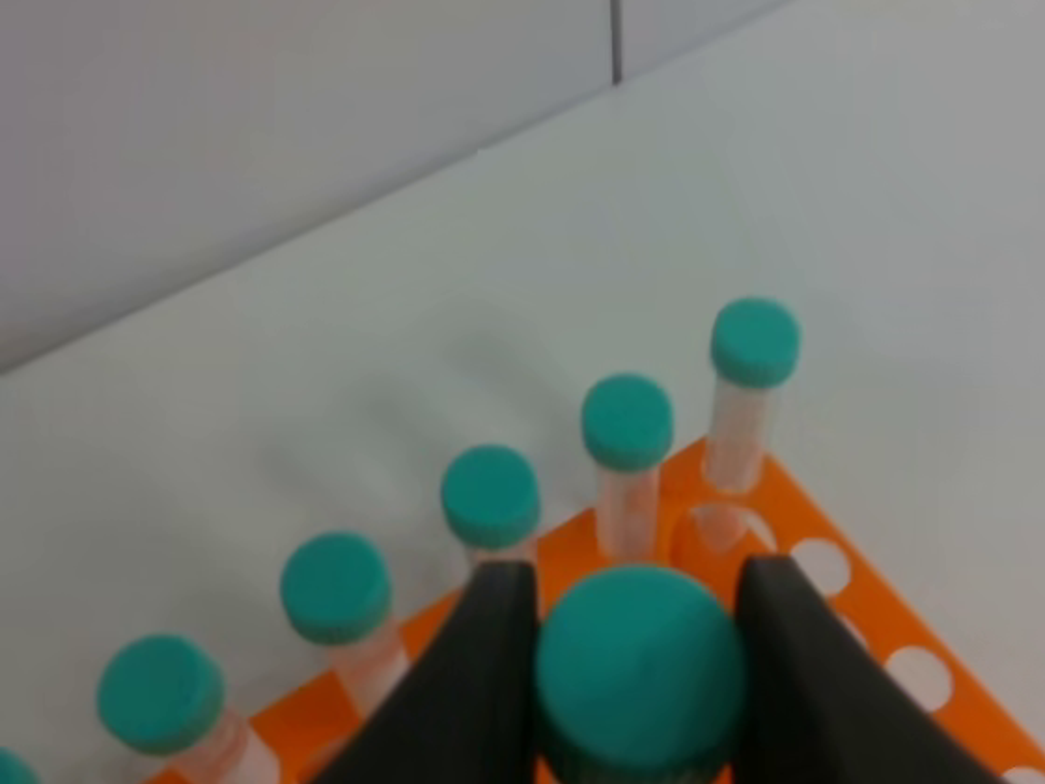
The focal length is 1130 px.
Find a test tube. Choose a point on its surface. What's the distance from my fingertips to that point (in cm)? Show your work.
Where the fingertips would meet: pixel (638, 640), depth ≈ 12.4 cm
Test tube: pixel (635, 686), depth ≈ 10.4 cm
Ahead = object depth − fingertip depth = 10.4 − 12.4 = -2.0 cm
Right of the fingertips ≈ -0.1 cm
Down from the fingertips ≈ -0.1 cm
Total distance = √(ahead² + right² + down²) = √((-2.0)² + (-0.1)² + (-0.1)²) = 2.0 cm
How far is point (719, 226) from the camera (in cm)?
47.2
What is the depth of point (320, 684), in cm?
32.5
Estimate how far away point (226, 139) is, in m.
0.419
